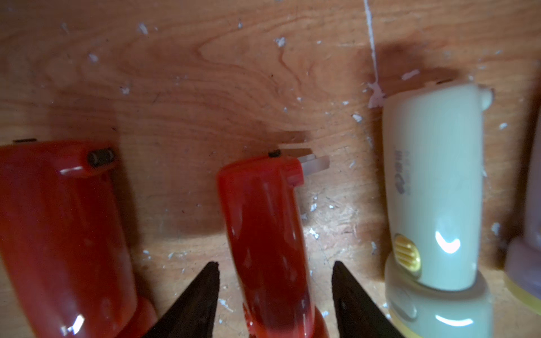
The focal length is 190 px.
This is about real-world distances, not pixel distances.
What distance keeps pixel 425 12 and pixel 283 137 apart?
0.302 feet

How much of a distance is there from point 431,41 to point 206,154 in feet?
0.43

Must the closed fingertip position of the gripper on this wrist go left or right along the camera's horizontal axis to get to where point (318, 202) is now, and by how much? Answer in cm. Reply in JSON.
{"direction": "right", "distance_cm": 2.7}

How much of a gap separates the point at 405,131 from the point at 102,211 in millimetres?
141

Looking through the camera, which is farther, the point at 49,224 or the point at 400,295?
the point at 400,295

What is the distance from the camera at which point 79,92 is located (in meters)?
0.09

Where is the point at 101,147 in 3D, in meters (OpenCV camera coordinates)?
(-0.079, -0.007, 0.086)

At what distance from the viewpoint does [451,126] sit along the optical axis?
0.264 ft

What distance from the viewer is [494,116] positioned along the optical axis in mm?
111

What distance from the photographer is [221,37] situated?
0.09 meters

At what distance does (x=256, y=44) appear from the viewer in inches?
3.62

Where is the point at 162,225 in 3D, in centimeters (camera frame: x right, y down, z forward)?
(-6.4, 3.3, 10.8)

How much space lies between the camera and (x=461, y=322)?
0.09m

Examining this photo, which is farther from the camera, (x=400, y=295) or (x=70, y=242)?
(x=400, y=295)

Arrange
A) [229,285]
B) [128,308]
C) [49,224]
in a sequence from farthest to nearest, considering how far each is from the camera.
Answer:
[229,285] > [128,308] > [49,224]

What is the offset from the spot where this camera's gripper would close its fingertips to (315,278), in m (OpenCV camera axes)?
(0.028, 0.021, 0.030)

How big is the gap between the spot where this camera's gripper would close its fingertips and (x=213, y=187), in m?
0.05

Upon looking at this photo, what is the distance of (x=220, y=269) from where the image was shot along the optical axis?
0.386 feet

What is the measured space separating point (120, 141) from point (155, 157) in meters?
0.02

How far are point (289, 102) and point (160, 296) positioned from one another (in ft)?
0.44

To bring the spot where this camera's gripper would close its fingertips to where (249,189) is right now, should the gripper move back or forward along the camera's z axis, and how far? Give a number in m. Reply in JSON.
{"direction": "back", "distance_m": 0.021}

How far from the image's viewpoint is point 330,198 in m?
0.11

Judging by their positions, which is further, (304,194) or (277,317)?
(304,194)

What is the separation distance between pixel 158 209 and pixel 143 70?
6.7 cm

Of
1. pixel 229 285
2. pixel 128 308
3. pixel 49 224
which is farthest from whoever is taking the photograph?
pixel 229 285

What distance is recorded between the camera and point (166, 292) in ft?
0.39

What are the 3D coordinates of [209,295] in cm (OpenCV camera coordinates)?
(-2.6, 5.1, 7.7)
